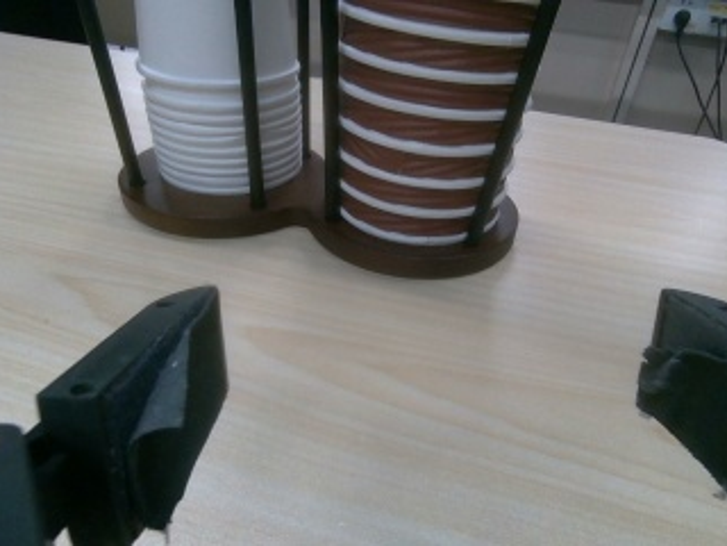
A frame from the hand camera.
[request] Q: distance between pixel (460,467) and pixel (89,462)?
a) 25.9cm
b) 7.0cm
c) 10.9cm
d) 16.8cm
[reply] c) 10.9cm
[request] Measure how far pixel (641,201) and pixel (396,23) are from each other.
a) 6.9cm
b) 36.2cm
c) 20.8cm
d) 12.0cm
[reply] c) 20.8cm
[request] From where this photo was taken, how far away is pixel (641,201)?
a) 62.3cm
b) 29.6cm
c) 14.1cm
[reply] b) 29.6cm
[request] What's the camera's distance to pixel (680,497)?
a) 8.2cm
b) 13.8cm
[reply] b) 13.8cm
